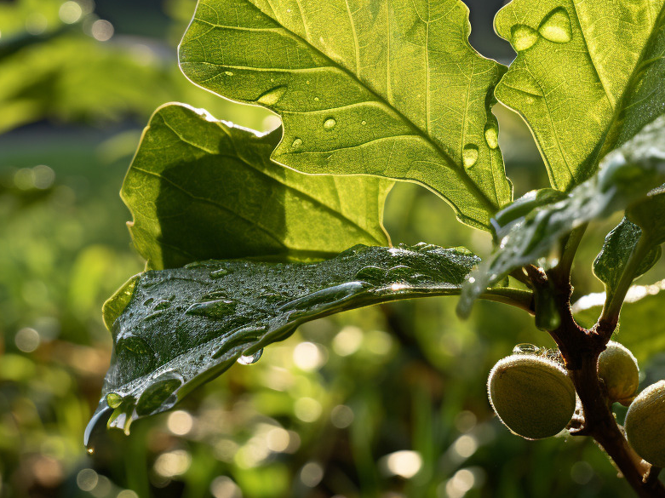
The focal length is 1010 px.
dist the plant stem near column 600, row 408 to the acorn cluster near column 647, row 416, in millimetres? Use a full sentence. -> The distance from the plant stem near column 600, row 408 to the acorn cluster near column 647, row 416 is 8mm.
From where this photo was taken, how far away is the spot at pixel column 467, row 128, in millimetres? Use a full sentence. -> The spot at pixel column 467, row 128 sits 185mm from the camera.
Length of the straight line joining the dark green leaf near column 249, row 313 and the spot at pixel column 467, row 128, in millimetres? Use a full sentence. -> The dark green leaf near column 249, row 313 and the spot at pixel column 467, row 128 are 52mm apart.
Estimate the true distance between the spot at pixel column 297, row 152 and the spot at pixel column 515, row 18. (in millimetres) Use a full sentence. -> The Euclidean distance from the spot at pixel column 297, row 152 to the spot at pixel column 515, row 18 measures 46mm.
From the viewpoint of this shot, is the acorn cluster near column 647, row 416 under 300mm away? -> Yes.
